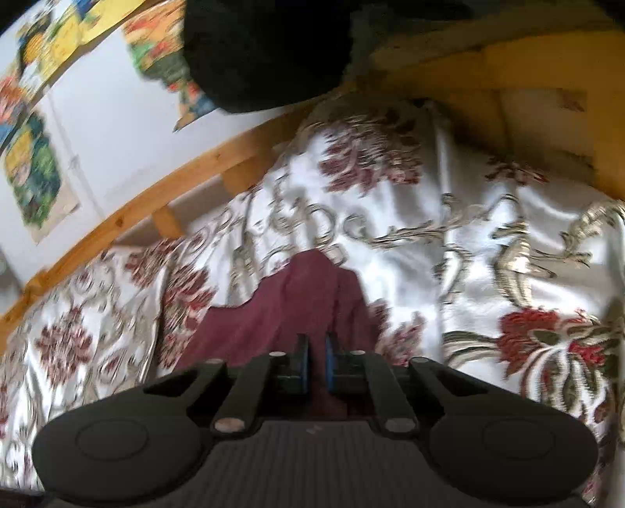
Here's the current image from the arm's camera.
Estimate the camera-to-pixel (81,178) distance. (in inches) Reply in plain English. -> From where the picture was taken, pixel (81,178) is about 21.8 in away.
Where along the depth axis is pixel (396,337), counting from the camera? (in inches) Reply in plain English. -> Measured from the camera, pixel (396,337) is 6.7 in away.
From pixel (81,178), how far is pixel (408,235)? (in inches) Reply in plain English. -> The distance of pixel (81,178) from pixel (408,235) is about 31.3 in.
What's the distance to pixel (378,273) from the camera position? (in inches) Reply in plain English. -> Pixel (378,273) is at a depth of 9.2 in.
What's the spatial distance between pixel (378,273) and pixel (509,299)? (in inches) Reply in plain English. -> Pixel (378,273) and pixel (509,299) sit about 4.9 in from each other.
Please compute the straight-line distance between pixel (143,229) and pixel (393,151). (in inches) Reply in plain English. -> The vector from pixel (143,229) to pixel (393,151) has a length of 22.5 in.
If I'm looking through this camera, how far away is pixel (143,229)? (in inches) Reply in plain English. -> Pixel (143,229) lies at roughly 23.4 in from the camera.
